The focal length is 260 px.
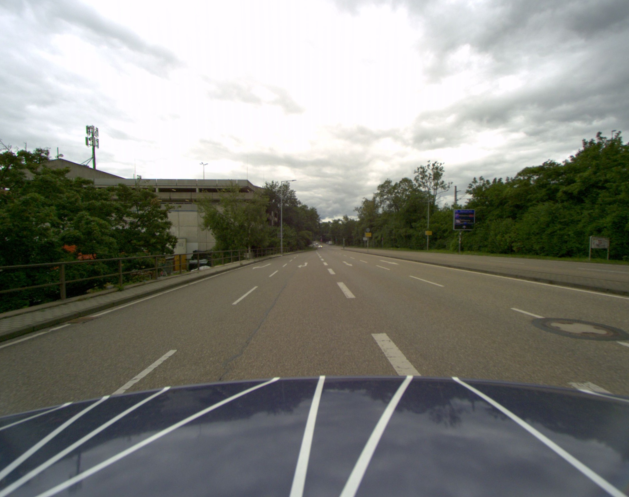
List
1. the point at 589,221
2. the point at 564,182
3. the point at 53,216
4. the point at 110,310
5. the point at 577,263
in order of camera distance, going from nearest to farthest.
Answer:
the point at 110,310 → the point at 53,216 → the point at 577,263 → the point at 589,221 → the point at 564,182

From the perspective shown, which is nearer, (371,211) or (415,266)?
(415,266)

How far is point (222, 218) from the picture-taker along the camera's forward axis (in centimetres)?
2697

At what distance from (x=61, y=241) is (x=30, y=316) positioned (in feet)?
8.96

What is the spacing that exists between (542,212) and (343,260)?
16055 mm

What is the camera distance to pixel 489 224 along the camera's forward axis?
28.2m

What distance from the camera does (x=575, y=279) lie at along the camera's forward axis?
28.6 ft

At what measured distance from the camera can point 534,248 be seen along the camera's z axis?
67.4 feet

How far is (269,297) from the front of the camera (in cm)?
847

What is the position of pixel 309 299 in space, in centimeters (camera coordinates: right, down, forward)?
(-15, 154, 782)

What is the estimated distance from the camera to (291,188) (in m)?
64.9

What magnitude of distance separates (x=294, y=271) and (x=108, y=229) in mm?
9345

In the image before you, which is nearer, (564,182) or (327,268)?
(327,268)

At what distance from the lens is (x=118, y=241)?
11.7 meters

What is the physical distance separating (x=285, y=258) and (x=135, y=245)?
19428 millimetres

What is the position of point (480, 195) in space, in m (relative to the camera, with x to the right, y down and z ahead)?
(19.32, -6.08, 29.34)

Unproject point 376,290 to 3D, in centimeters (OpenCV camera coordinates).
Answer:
(211, 143, 867)

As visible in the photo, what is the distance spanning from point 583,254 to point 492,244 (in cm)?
911

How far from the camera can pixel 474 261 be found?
58.9ft

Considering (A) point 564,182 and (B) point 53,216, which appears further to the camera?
(A) point 564,182

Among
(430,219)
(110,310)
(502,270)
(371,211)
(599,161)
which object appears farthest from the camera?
(371,211)

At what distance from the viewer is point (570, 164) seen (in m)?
19.4

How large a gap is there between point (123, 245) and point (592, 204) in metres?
28.5
